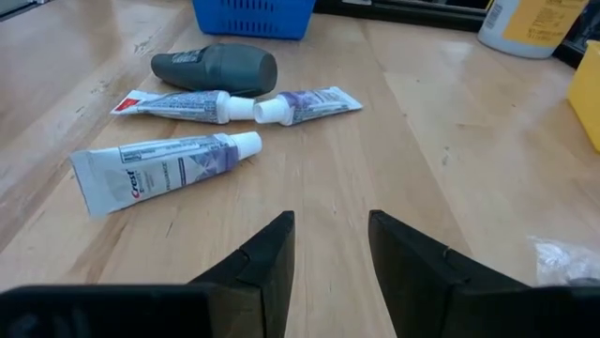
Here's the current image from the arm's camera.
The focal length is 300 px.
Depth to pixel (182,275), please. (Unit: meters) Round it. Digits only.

0.14

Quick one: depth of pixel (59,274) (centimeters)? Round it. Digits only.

14

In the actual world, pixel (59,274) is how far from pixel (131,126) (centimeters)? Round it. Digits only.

12

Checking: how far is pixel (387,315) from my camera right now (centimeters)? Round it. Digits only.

14

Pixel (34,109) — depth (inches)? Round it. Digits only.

9

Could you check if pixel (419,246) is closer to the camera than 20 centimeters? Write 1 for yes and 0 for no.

1

